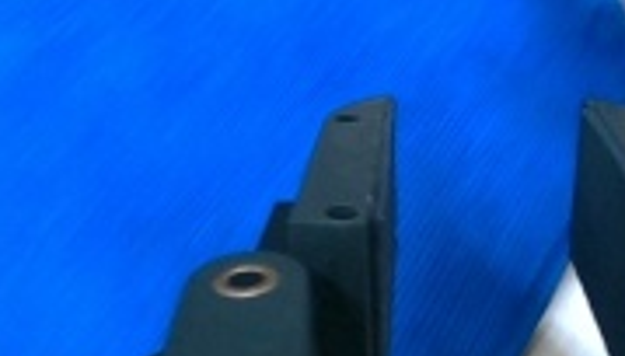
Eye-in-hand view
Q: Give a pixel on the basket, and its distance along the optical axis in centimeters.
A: Not in this picture.
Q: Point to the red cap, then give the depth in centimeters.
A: Not in view.
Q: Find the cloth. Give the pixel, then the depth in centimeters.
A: (36, 33), 17.3 centimeters
